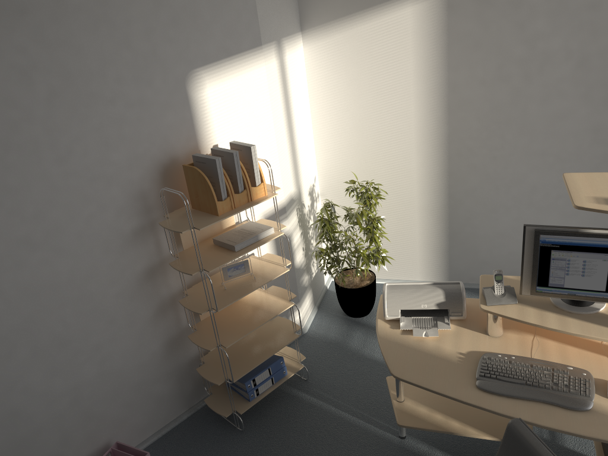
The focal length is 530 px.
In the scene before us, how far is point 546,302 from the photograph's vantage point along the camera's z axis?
2586mm

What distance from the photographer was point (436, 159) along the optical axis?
404cm

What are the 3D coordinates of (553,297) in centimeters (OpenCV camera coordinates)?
(120, 33, 252)

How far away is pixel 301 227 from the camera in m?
4.02

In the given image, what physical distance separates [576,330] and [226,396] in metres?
2.08

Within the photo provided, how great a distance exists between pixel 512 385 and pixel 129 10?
2526 millimetres

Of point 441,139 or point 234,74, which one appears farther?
point 441,139

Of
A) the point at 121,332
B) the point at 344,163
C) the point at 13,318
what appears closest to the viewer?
the point at 13,318

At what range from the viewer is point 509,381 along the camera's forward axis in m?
2.32

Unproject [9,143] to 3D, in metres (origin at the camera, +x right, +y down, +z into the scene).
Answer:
(-1.32, -0.38, 2.36)

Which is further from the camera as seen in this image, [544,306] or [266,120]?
[266,120]

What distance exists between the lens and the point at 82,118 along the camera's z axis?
2.56 meters

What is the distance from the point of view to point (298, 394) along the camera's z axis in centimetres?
349

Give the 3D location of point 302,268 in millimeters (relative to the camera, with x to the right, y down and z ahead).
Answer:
(-11, 310, 4070)

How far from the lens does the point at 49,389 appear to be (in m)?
2.73

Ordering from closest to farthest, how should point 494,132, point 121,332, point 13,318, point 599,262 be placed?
point 599,262, point 13,318, point 121,332, point 494,132

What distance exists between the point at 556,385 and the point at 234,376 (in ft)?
5.74

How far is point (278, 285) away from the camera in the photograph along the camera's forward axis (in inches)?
150

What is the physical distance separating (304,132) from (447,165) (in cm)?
113

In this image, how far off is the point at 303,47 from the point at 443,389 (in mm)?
2719

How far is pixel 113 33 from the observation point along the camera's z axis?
102 inches

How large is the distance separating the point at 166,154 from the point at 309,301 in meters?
1.85

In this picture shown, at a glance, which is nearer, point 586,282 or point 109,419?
point 586,282
